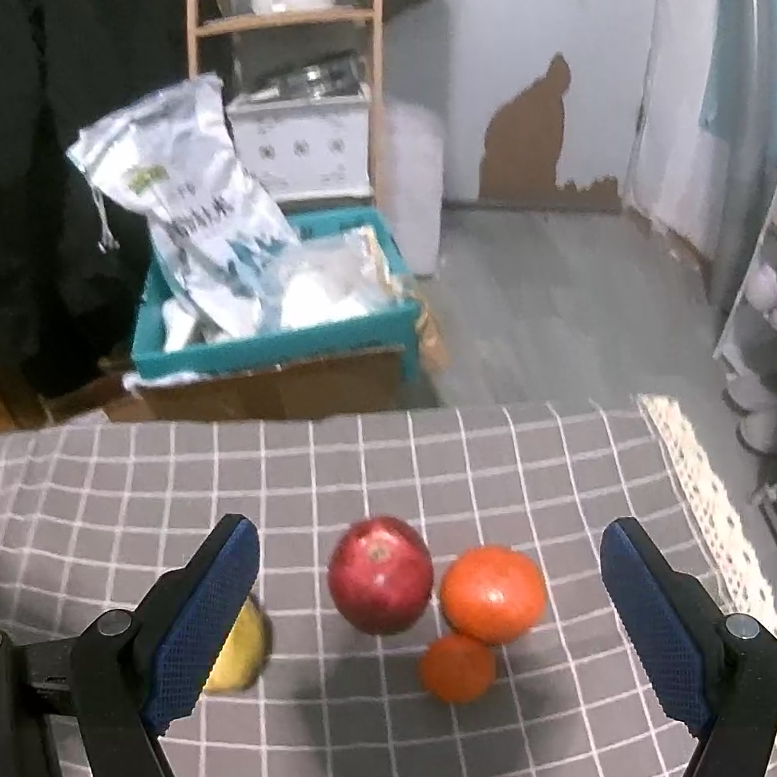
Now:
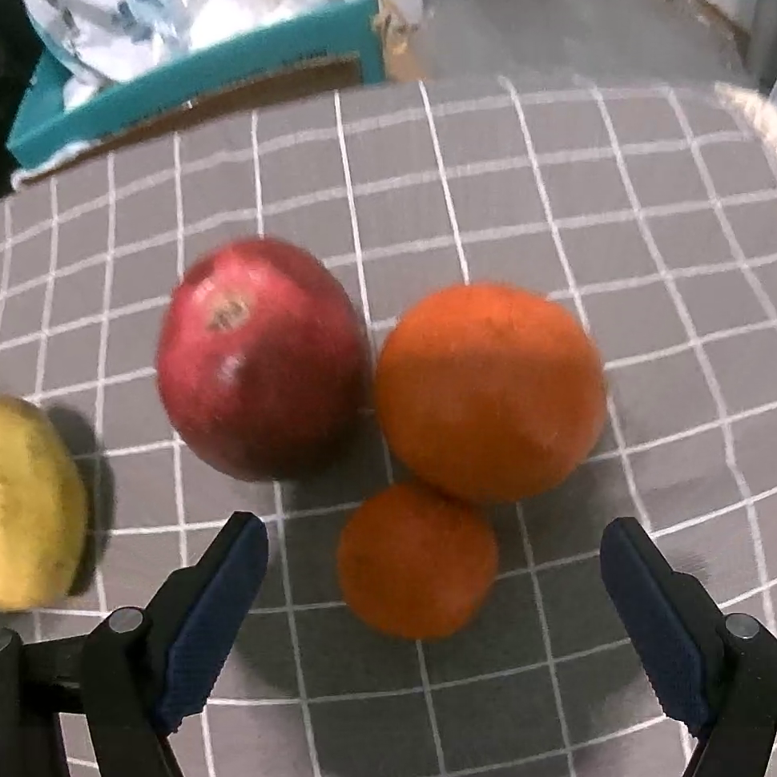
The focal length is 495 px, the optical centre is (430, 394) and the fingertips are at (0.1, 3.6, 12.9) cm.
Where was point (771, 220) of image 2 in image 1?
[659, 491]
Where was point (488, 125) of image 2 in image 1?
[496, 445]
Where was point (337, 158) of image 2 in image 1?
[410, 459]
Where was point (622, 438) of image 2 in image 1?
[558, 617]
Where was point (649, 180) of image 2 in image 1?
[585, 476]
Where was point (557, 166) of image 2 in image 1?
[533, 470]
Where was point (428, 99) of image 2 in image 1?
[463, 426]
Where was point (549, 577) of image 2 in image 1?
[520, 683]
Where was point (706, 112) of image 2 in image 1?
[628, 423]
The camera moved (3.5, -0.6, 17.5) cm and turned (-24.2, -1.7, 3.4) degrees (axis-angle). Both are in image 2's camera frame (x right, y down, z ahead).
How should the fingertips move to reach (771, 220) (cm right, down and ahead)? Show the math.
In image 1: (659, 491)
Lens distortion: too large to triangulate
Depth by eye ~ 17.8 cm
Right of the camera ~ 15.7 cm
Down from the camera ~ -8.0 cm
Offset = (right, down, depth) - fingertips = (15.7, -8.0, 17.8) - (0.1, 3.6, 12.9) = (15.6, -11.6, 4.9) cm
Between the fingers? no
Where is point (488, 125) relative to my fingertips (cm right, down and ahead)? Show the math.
In image 1: (496, 445)
Lens distortion: too large to triangulate
Depth by eye ~ 19.9 cm
Right of the camera ~ 2.6 cm
Down from the camera ~ -12.1 cm
Offset = (right, down, depth) - fingertips = (2.6, -12.1, 19.9) - (0.1, 3.6, 12.9) = (2.5, -15.7, 7.0) cm
Between the fingers? no
